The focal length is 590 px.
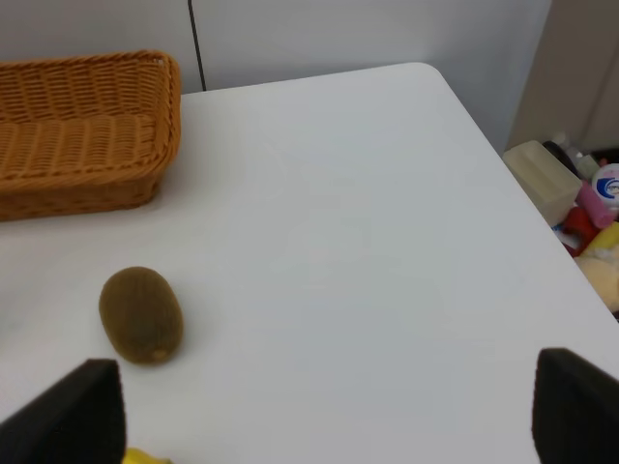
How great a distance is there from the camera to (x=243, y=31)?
617 millimetres

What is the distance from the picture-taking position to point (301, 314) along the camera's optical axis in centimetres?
44.8

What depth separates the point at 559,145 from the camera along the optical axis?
1.349m

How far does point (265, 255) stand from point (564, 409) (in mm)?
387

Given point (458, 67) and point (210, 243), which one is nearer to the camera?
point (210, 243)

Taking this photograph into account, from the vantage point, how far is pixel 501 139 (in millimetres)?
801

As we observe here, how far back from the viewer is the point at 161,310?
1.313 ft

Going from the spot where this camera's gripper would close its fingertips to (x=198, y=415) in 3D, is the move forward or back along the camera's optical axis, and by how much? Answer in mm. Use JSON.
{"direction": "forward", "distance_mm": 274}

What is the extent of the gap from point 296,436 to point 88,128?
37.2 centimetres

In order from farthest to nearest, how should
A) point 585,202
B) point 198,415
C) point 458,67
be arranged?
point 585,202 > point 458,67 > point 198,415

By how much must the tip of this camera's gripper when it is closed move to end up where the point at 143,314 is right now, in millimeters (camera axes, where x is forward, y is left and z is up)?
(274, 115, -24)

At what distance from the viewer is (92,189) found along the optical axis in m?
0.482

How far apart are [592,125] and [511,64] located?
71.0 centimetres

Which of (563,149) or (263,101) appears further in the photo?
(563,149)

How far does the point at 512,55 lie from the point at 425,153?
21.7 cm

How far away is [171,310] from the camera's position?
1.333ft

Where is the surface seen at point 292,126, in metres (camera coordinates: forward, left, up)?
(0.599, 0.020, 0.109)

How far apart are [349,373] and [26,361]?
22.7cm

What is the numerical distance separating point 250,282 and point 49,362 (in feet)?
0.501

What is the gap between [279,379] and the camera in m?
0.412

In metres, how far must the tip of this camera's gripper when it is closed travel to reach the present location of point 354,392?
0.297

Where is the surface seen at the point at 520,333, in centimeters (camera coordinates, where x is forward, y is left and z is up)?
(43.9, -15.4, -7.4)

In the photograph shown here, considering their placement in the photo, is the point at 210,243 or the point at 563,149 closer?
the point at 210,243

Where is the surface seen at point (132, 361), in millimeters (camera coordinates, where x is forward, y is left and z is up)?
(401, 122, -86)

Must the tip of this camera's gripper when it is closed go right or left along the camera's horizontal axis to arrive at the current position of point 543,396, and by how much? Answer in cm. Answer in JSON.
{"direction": "right", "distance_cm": 4.3}

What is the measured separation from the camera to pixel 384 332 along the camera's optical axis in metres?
0.438

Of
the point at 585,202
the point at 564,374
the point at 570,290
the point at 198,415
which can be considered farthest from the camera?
the point at 585,202
